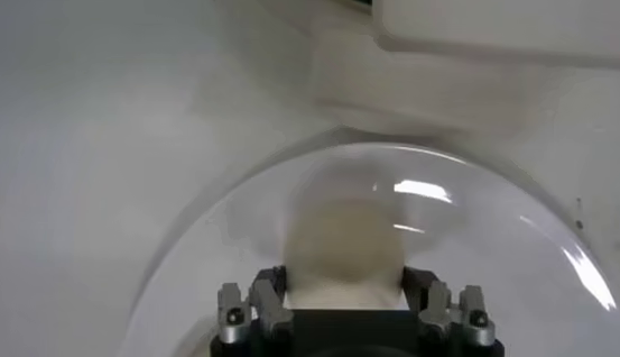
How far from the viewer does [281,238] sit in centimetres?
24.2

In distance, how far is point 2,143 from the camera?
0.886 ft

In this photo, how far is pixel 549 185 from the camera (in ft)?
0.839

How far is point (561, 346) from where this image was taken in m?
0.228

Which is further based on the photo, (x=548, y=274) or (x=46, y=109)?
(x=46, y=109)

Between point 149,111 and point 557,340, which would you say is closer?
point 557,340

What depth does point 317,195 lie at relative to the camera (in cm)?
24.3

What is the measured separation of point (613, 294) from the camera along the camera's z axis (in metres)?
0.239

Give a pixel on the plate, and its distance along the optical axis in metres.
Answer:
(246, 220), 0.239 metres

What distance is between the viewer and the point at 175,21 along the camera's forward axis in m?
0.291

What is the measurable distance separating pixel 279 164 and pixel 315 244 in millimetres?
55

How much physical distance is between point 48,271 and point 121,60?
6.15 inches

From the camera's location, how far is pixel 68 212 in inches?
10.19

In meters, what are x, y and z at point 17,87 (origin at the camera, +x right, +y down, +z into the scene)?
(-0.212, -0.066, 0.280)

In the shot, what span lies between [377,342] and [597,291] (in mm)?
179

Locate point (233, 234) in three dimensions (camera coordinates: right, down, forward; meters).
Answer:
(-0.048, 0.035, 0.238)

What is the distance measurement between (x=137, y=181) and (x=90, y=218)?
39mm

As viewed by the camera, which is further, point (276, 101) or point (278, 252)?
point (276, 101)
